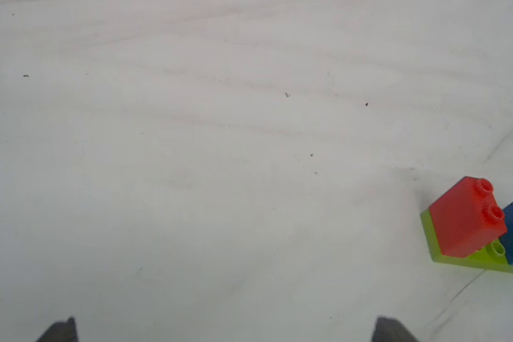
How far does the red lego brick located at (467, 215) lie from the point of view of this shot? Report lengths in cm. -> 24.4 cm
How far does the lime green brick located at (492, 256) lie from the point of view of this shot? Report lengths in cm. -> 26.6 cm
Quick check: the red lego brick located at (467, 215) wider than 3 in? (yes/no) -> No
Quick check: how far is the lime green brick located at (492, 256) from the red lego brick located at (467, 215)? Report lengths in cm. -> 4.6 cm
